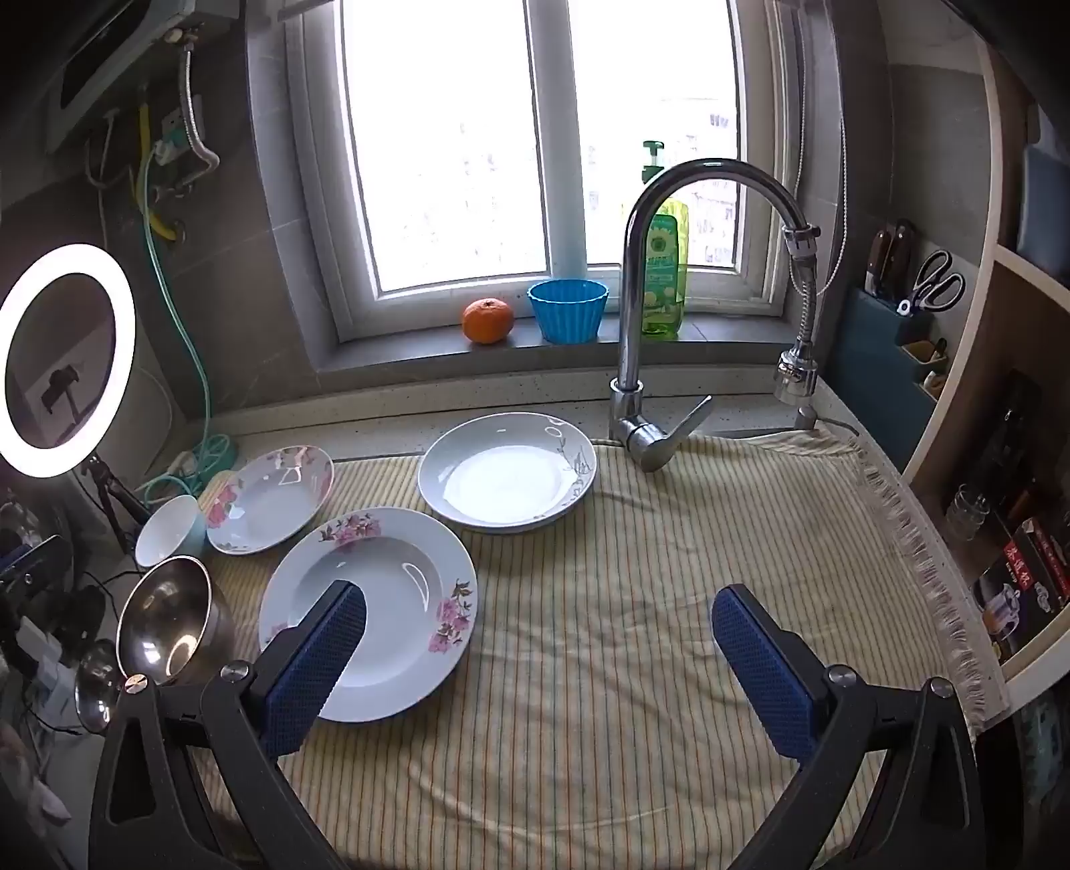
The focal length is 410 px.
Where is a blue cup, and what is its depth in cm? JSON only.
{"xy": [569, 308], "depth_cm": 50.4}
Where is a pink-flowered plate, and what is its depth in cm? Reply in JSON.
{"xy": [395, 602], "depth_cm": 32.2}
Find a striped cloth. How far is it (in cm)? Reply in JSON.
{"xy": [636, 602], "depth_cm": 31.6}
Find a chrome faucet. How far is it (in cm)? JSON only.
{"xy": [631, 302], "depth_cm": 36.0}
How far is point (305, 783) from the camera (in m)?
0.20
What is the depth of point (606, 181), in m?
0.53
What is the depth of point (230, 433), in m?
0.61
